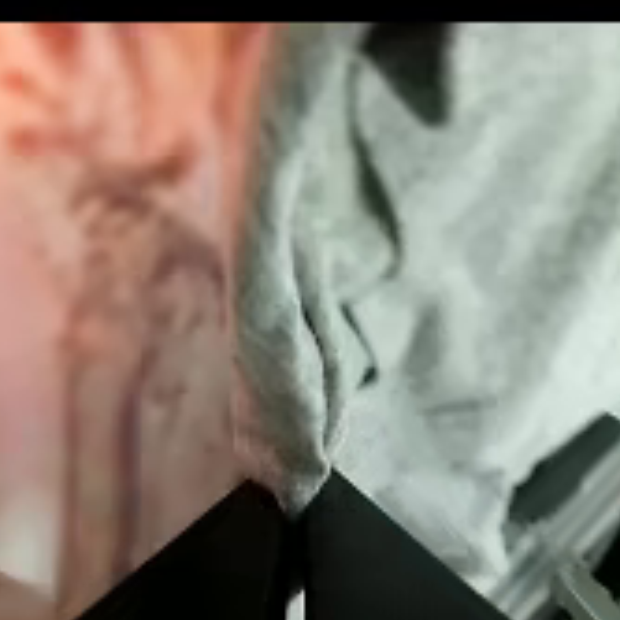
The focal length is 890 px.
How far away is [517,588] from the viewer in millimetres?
623

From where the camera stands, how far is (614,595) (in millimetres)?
802

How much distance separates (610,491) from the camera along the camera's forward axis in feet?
2.329

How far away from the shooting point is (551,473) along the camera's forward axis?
56.7cm

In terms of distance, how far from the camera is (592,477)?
2.050ft

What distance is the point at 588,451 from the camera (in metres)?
0.596
